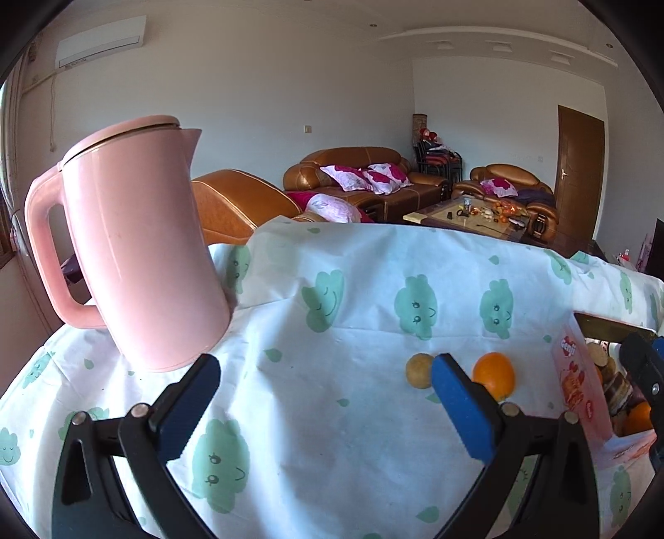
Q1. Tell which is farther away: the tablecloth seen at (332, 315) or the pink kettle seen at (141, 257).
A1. the tablecloth

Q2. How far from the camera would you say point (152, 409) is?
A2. 2.4 inches

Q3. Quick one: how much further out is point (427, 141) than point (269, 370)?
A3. 125.6 inches

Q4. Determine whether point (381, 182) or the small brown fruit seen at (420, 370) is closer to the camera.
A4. the small brown fruit seen at (420, 370)

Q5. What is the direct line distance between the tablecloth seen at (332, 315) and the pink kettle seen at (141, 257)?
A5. 6.9 inches

